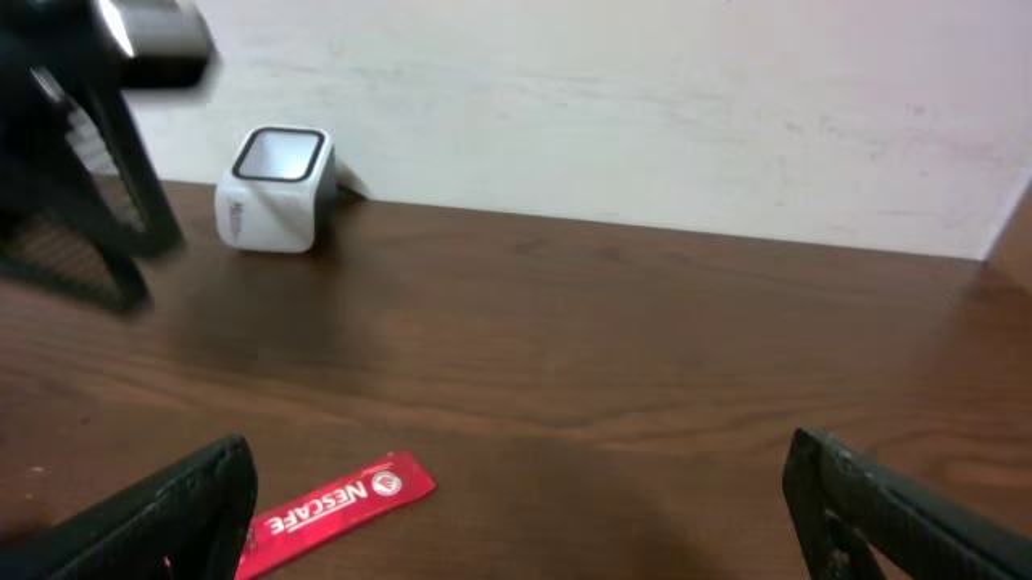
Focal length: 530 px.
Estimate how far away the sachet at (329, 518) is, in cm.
27.5
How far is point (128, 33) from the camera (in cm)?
21.5
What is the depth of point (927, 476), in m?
0.322
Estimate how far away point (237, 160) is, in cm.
48.0
